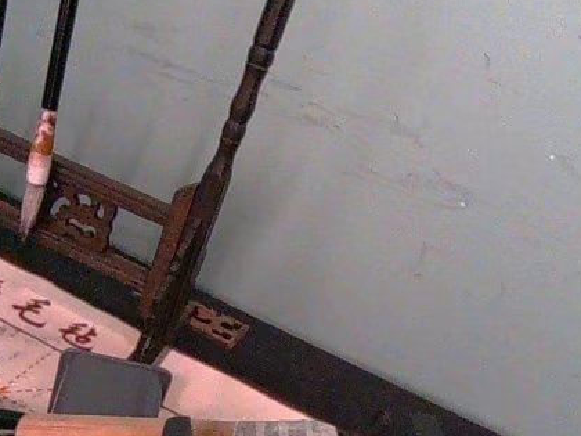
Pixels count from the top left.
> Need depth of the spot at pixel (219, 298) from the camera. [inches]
17.9 inches.
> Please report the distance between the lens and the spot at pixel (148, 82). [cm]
41.6 centimeters.
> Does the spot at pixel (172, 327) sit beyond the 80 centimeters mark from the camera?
No.
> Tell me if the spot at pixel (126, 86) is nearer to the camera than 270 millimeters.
No.
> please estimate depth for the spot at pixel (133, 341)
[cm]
35.4 centimeters.
